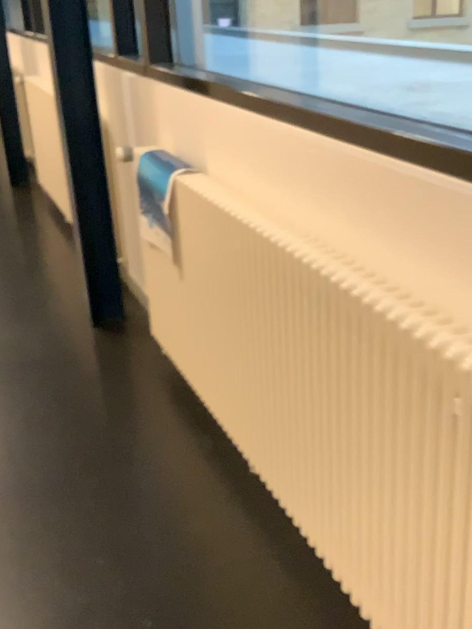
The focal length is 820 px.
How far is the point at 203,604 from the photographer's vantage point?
198 centimetres

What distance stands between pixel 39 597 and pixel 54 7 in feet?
7.56

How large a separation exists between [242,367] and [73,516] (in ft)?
2.11

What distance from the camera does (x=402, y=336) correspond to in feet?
4.62

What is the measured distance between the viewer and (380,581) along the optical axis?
1.67m

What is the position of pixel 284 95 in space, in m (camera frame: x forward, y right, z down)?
(2.24, 0.13, -0.59)

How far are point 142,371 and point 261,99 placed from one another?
1363 millimetres

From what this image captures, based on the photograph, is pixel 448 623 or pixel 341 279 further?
pixel 341 279

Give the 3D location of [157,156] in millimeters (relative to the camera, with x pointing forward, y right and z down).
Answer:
(3063, -285, -578)

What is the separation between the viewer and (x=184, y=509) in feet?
7.73

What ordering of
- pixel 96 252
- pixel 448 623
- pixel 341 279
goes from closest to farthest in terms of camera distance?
pixel 448 623 < pixel 341 279 < pixel 96 252

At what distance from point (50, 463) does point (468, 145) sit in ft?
5.75

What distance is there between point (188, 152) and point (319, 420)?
133cm

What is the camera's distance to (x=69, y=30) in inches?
132

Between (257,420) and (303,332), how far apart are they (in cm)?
51

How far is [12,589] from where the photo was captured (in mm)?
2071

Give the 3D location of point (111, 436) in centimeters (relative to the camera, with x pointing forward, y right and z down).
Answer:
(278, -42, 41)

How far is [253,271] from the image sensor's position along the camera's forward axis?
211 centimetres

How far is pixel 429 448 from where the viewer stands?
138 cm

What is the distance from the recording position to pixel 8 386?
320cm

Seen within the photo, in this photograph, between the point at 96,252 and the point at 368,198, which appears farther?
the point at 96,252

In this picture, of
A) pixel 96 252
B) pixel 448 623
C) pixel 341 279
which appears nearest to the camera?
pixel 448 623
